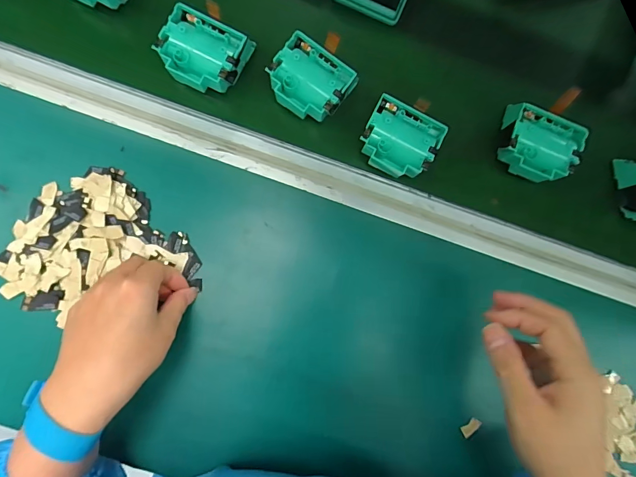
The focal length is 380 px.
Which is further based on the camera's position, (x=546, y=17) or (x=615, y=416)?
(x=546, y=17)

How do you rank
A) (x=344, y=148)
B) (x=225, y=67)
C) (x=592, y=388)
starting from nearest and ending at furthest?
(x=592, y=388) → (x=225, y=67) → (x=344, y=148)

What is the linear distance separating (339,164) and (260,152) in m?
0.08

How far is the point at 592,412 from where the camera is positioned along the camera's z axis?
0.811ft

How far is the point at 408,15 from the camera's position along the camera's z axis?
41.9 cm

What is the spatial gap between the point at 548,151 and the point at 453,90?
0.404 ft

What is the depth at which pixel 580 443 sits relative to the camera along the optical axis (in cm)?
24.8

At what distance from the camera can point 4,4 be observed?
1.345 ft

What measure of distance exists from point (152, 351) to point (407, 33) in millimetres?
409

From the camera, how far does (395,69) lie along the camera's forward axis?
422mm

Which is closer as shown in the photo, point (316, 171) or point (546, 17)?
point (316, 171)

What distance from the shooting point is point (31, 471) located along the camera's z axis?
0.26 meters

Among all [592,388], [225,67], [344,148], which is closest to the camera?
[592,388]

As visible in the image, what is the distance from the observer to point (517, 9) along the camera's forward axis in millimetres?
436

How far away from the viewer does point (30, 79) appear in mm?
385

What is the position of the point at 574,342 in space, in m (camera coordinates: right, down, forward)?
(0.182, 0.074, 0.271)

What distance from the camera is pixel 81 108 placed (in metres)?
0.38

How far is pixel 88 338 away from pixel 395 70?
388 mm

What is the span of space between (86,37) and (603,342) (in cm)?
75.3

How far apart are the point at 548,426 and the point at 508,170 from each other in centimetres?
24.7

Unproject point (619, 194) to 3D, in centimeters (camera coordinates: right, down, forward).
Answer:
(32.1, -4.7, 40.6)

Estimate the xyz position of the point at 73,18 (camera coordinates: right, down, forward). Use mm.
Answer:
(-263, -237, 411)

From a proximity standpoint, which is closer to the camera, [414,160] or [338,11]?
[414,160]
